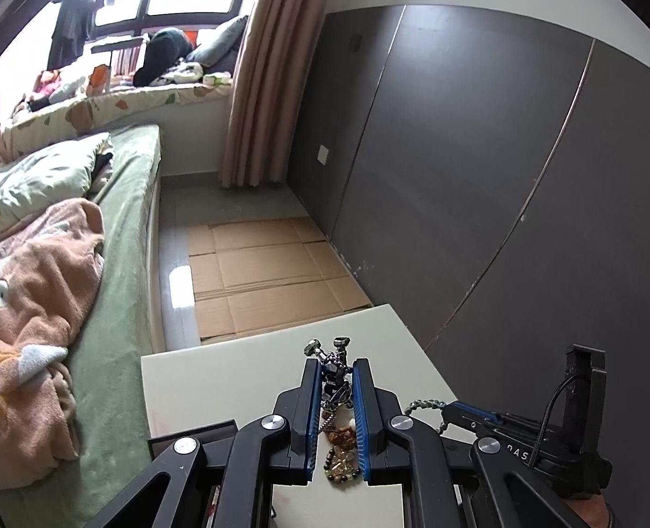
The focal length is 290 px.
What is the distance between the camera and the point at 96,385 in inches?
10.67

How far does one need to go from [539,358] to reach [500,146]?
21.27 inches

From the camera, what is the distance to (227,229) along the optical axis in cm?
134.1

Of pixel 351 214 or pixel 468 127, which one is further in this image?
pixel 351 214

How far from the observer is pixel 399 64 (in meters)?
0.837

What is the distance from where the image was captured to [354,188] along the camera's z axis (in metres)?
1.182

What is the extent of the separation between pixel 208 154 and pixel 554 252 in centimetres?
171.2

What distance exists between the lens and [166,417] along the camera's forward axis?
10.94 inches

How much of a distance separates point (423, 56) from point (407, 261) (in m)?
0.731

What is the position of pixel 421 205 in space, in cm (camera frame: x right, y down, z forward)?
(30.5, -19.4, 86.9)

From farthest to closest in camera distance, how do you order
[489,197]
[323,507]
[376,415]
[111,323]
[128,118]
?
[128,118] → [489,197] → [111,323] → [323,507] → [376,415]

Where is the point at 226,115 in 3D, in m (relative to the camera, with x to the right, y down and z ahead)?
(-0.541, -0.833, 1.368)

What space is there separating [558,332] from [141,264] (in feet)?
3.151

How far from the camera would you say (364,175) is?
1117mm

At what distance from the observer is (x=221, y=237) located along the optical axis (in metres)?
1.290

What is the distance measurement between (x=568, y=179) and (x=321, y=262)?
1.034 meters

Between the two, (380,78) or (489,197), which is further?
(380,78)

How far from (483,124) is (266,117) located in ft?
3.746

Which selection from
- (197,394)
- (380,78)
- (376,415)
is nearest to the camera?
(376,415)

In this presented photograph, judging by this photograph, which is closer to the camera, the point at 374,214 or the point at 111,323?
the point at 111,323

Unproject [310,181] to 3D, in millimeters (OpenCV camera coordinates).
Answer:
(-81, -459, 1549)

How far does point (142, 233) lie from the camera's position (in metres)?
0.626

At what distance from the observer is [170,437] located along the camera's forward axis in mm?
220
